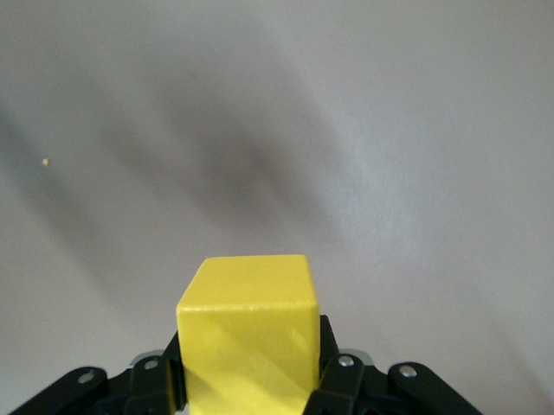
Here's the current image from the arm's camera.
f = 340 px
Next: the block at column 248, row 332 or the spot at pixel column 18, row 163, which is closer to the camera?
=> The block at column 248, row 332, it seems.
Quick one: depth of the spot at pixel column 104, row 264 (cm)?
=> About 33.4 cm from the camera.
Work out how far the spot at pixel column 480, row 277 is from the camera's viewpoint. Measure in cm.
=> It's roughly 30.7 cm from the lens.
